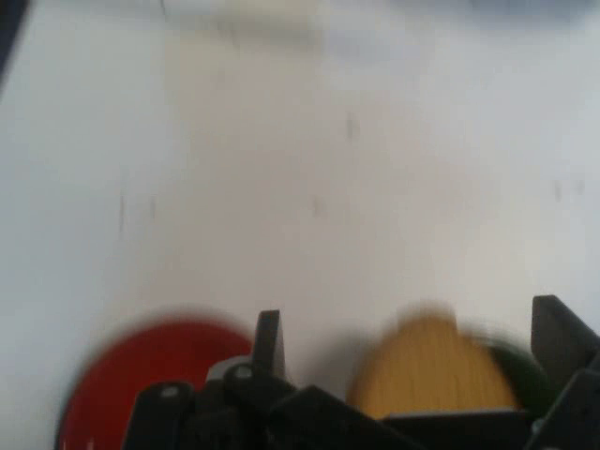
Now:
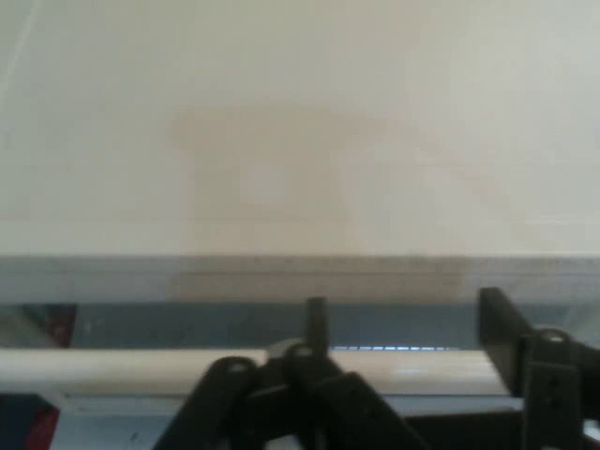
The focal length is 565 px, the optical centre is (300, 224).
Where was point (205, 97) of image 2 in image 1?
out of view
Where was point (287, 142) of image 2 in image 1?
out of view
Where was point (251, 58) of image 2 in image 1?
out of view
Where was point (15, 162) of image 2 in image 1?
out of view
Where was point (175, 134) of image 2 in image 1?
out of view
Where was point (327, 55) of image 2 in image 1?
out of view
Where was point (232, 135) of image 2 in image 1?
out of view
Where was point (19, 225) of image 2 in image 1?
out of view
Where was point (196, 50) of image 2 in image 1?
out of view
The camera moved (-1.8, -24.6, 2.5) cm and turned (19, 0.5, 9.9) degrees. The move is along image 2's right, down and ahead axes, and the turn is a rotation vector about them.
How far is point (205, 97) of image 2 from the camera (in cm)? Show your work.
Match in image 1: out of view, so can't triangulate
Estimated depth ≈ 33.8 cm
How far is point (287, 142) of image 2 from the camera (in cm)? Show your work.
Match in image 1: out of view, so can't triangulate
Estimated depth ≈ 31.9 cm
